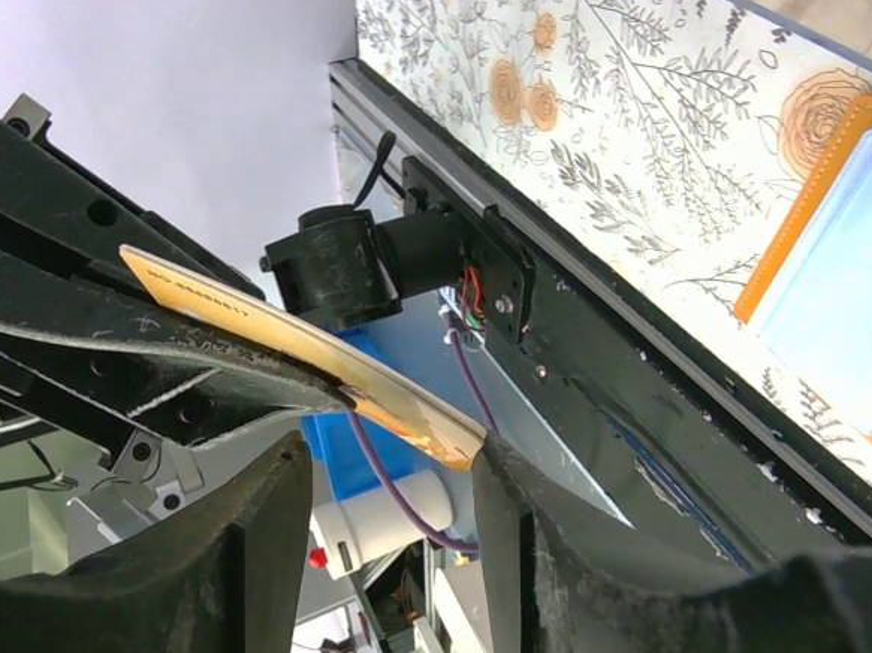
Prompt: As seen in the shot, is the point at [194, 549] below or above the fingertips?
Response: In the shot, the point at [194, 549] is below the fingertips.

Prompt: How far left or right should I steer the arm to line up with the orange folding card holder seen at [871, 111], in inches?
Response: Should be 6.0 inches right.

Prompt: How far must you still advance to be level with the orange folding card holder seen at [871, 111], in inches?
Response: About 4.4 inches, forward only.

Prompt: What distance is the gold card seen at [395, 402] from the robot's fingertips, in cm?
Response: Close to 0.9 centimetres.

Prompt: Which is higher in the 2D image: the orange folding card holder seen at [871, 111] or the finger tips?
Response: In the 2D image, the orange folding card holder seen at [871, 111] appears higher than the finger tips.

